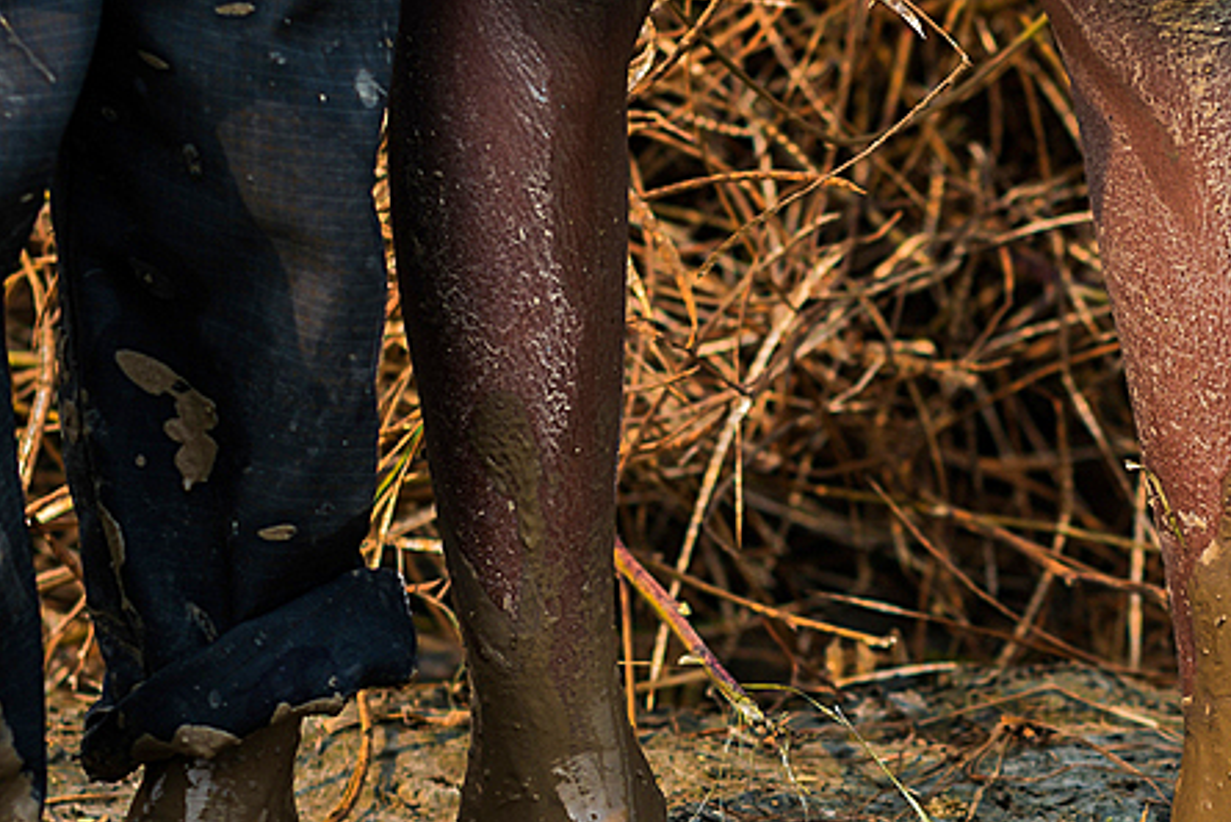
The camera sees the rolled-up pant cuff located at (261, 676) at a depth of 115 centimetres.
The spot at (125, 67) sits 109 centimetres from the camera.
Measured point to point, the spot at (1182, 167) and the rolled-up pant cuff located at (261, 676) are 37 centimetres apart.
